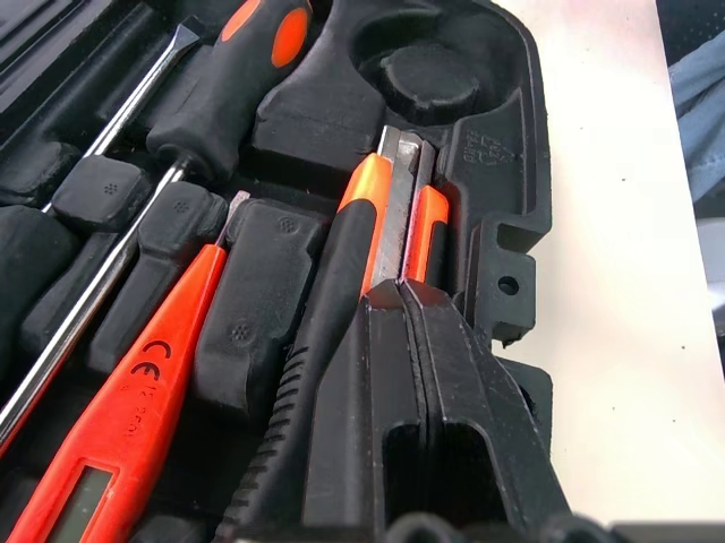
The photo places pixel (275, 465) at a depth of 0.074m.
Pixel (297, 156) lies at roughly 0.129m from the camera.
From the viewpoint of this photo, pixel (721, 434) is 0.121m away.
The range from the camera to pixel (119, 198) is 0.112m.
